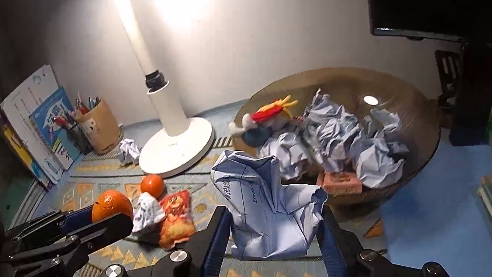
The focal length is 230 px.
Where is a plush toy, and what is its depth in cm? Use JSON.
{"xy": [270, 117], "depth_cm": 26.0}
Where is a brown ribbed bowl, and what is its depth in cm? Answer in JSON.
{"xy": [346, 85], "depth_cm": 37.3}
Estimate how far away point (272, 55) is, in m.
0.374
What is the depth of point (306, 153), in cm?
25.0
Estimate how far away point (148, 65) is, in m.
0.331
